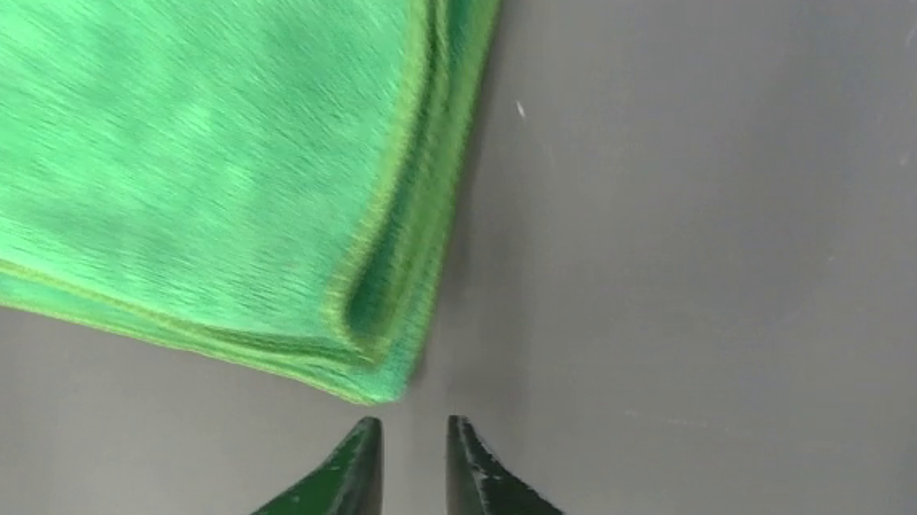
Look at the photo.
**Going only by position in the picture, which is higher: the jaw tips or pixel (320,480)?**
the jaw tips

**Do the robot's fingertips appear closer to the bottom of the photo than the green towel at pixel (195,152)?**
yes

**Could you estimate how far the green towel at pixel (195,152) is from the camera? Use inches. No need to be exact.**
6

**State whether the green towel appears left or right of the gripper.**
left

